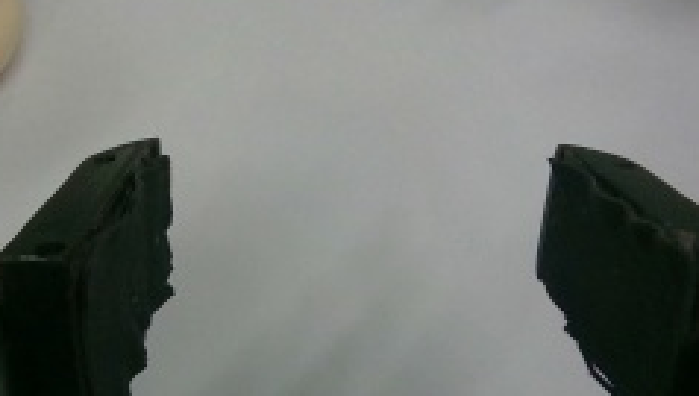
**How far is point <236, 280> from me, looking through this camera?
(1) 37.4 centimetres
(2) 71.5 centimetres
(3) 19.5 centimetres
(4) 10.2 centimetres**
3

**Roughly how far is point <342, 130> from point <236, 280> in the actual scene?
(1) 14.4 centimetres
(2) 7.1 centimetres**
2

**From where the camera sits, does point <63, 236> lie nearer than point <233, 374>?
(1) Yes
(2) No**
1

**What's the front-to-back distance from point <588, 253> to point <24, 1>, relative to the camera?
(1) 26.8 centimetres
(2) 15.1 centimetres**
2

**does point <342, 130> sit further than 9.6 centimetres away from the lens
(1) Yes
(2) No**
1

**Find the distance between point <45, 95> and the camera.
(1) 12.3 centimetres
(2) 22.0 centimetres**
2

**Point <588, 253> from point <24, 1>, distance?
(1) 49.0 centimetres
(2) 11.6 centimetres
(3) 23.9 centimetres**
3

